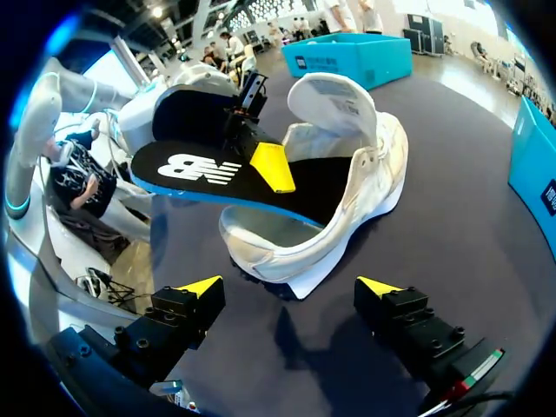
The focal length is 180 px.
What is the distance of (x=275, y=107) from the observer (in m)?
0.451

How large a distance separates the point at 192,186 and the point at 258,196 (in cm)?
4.2

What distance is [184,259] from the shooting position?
27.2cm

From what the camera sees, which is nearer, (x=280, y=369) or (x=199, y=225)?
(x=280, y=369)

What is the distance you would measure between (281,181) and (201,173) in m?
0.055

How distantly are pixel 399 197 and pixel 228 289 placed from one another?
25.9 centimetres

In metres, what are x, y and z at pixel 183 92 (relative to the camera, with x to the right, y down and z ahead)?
(-0.098, -0.112, 0.120)

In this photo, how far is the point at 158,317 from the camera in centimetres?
5.7

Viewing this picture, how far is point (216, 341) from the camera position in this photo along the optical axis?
0.185 m

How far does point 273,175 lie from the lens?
0.419 ft

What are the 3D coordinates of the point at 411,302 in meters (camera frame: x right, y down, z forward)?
(0.056, 0.041, 0.063)

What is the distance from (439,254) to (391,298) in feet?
0.514

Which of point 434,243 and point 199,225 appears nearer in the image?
point 434,243

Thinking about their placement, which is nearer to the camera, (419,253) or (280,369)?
(280,369)

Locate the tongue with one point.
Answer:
(335, 103)

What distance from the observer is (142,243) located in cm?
163.4

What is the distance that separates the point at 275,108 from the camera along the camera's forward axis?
0.447 m

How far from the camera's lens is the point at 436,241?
6.57 inches
